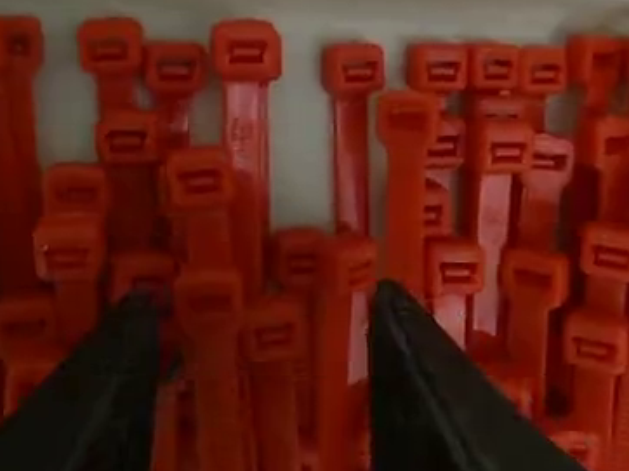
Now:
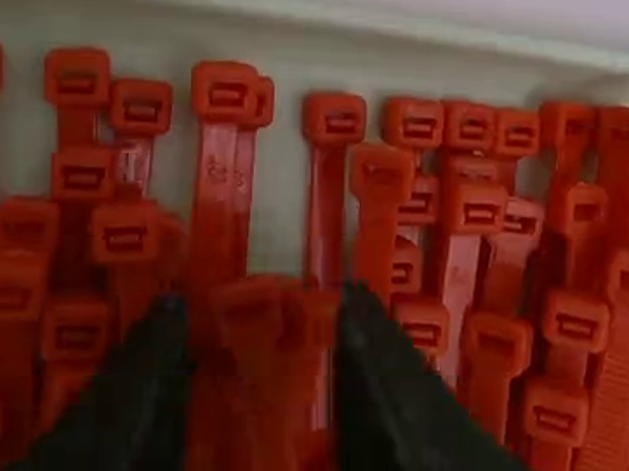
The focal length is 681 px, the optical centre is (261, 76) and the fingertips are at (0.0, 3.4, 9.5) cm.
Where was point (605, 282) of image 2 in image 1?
out of view
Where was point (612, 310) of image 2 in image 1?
out of view
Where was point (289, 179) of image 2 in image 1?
[313, 131]
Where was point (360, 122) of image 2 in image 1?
[379, 70]
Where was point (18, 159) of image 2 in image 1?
[65, 125]
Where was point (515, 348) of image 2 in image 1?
[551, 281]
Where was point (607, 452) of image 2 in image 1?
out of view
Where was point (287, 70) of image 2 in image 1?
[305, 23]
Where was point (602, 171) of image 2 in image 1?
out of view
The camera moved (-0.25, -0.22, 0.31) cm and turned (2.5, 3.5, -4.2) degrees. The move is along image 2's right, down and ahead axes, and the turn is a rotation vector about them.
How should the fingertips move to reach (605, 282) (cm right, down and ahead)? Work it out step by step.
In image 1: out of view, so can't triangulate
Estimated depth ~ 10.5 cm
Right of the camera = (x - centre x) * depth / focal length = (605 - 261) * 10.5 / 681 = 5.3 cm
Down from the camera = (y - centre y) * depth / focal length = (282 - 76) * 10.5 / 681 = 3.2 cm
From the fingertips = (right, down, depth) - fingertips = (5.3, 3.2, 10.5) - (0.0, 3.4, 9.5) = (5.3, -0.2, 1.0) cm
Between the fingers? no
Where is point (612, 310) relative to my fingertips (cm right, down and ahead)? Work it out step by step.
In image 1: out of view, so can't triangulate
Estimated depth ~ 10.4 cm
Right of the camera = (x - centre x) * depth / focal length = (612 - 261) * 10.4 / 681 = 5.4 cm
Down from the camera = (y - centre y) * depth / focal length = (310 - 76) * 10.4 / 681 = 3.6 cm
From the fingertips = (right, down, depth) - fingertips = (5.4, 3.6, 10.4) - (0.0, 3.4, 9.5) = (5.4, 0.2, 0.9) cm
Between the fingers? no
